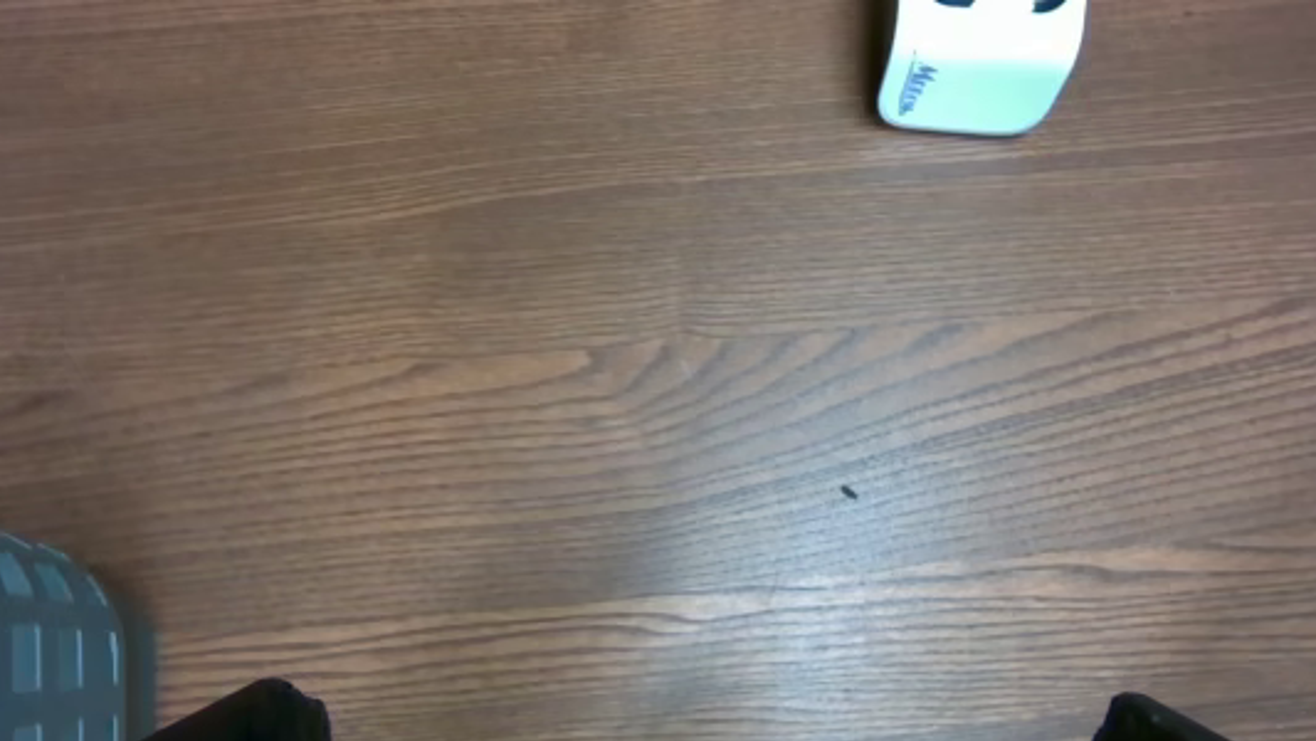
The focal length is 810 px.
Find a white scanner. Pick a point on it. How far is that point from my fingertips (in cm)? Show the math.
Where the fingertips would meet: at (693, 731), depth ~ 9.5 cm
White scanner: at (983, 53), depth ~ 38.1 cm
Ahead = object depth - fingertip depth = 38.1 - 9.5 = 28.6 cm
Right of the fingertips ~ 13.6 cm
Down from the fingertips ~ -22.2 cm
Total distance = sqrt(ahead**2 + right**2 + down**2) = sqrt(28.6**2 + 13.6**2 + (-22.2)**2) = 38.7 cm
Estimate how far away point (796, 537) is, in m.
0.376
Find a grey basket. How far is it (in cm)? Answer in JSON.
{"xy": [18, 717], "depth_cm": 24.9}
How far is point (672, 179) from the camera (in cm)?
42.0
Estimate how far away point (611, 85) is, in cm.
43.3
